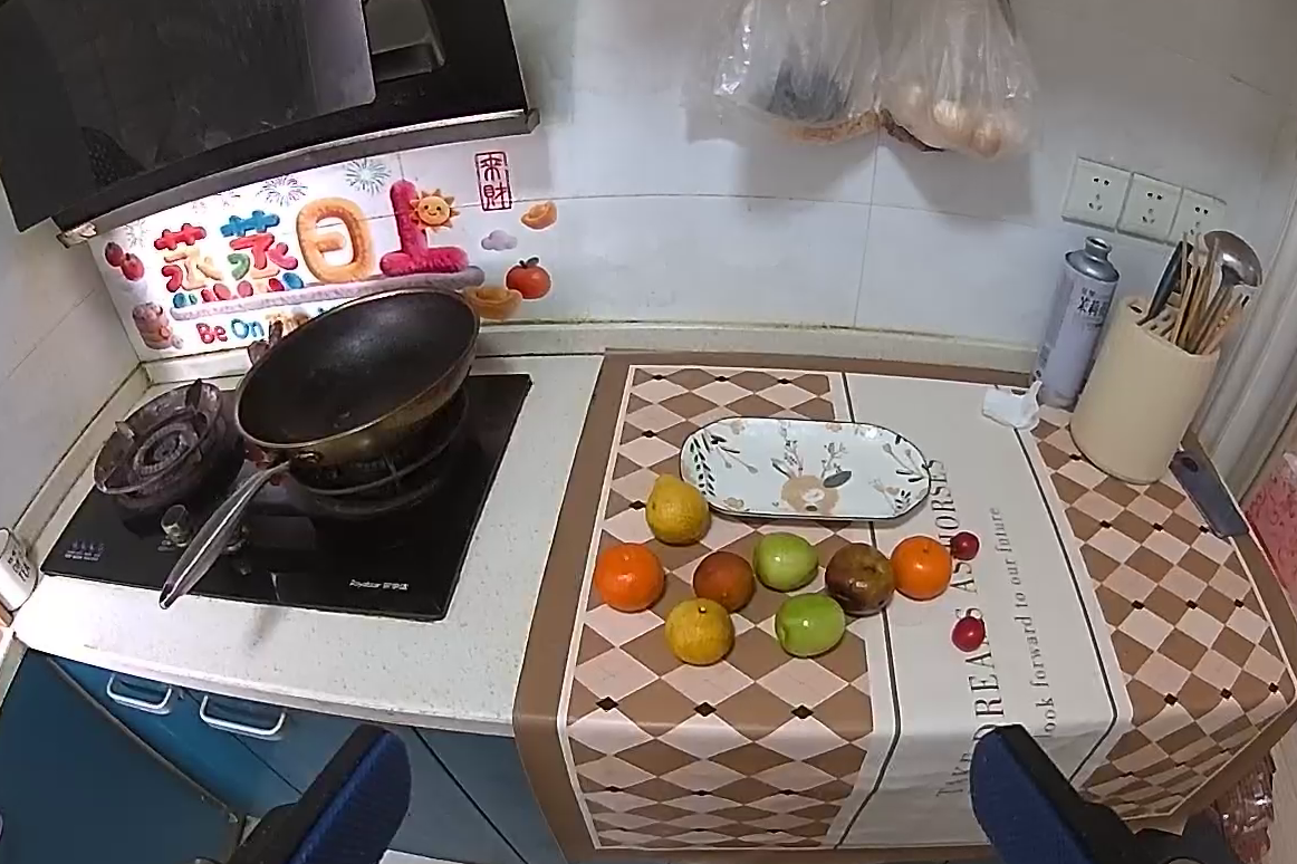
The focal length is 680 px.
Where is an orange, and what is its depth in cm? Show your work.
Pixel: (628, 574)
Edges: (594, 577), (664, 577)
Size in the image = 664 - 594 = 70 px
Real size ≈ 6.5 cm
Distance from the camera = focal length × real size / size in the image = 680 × 6.5 / 70 = 63.1 cm
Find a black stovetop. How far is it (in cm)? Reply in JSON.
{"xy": [393, 564], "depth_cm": 67.8}
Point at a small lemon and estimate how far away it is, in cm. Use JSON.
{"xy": [679, 514], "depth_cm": 66.3}
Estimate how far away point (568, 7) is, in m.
0.59
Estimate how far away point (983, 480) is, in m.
0.76
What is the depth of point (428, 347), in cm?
78.0
